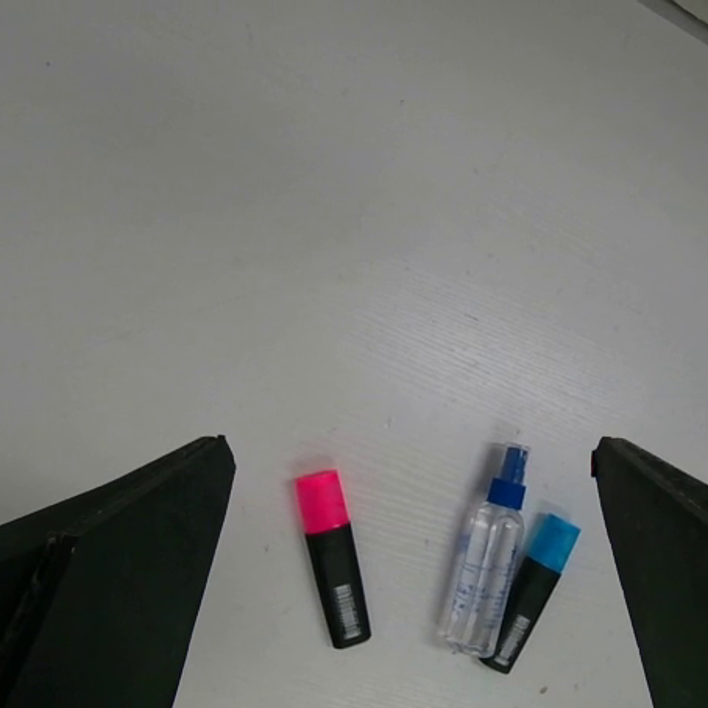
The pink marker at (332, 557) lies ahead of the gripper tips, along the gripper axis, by 0.064 m.
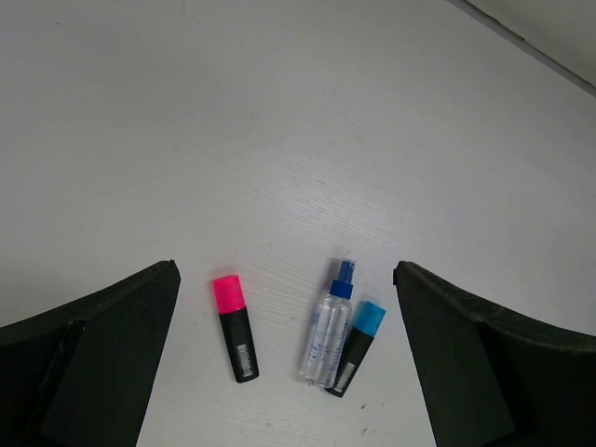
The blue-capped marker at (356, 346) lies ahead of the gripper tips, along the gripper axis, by 0.065 m.
